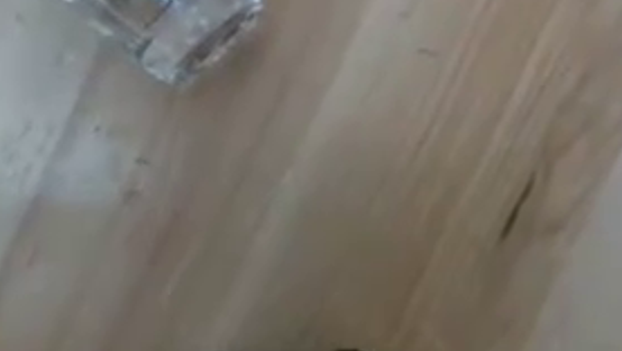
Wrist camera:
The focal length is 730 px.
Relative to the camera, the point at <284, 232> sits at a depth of 0.100 m.
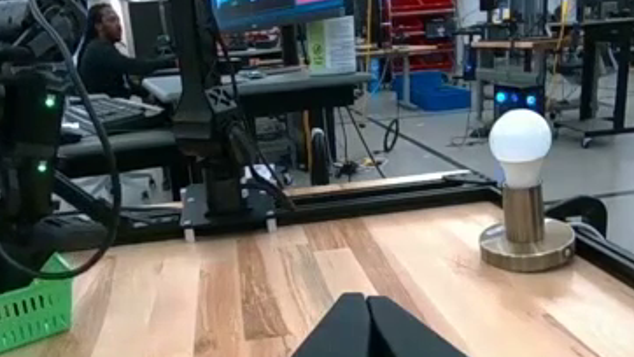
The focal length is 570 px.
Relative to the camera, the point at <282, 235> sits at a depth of 0.729 m.
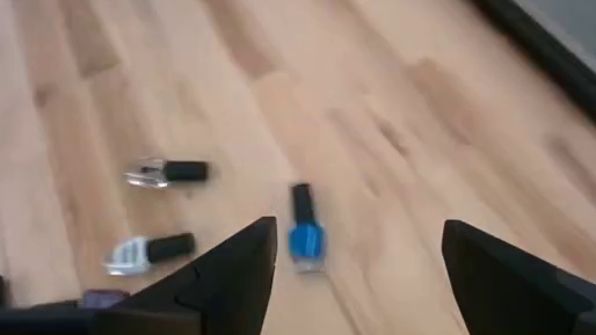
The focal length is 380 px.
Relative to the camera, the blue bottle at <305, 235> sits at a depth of 0.256 m.
